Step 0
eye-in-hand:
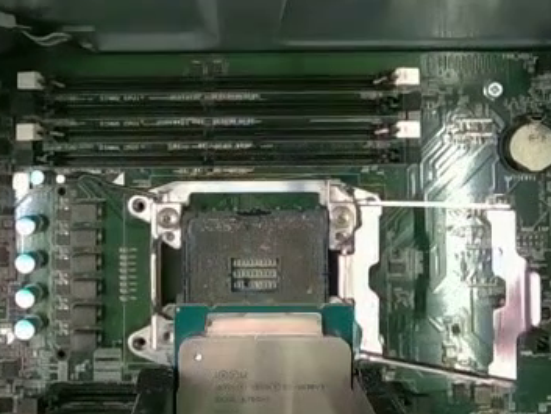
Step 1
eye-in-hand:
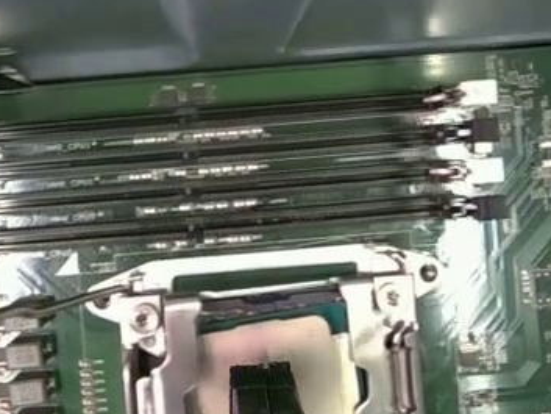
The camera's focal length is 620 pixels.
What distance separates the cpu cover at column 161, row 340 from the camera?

17.6 centimetres

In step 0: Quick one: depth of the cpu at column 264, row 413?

15.7 centimetres

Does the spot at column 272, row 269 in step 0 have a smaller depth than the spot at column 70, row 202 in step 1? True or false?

false

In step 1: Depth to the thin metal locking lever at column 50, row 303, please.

17.5 centimetres

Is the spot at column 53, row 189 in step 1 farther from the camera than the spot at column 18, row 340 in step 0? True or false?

false

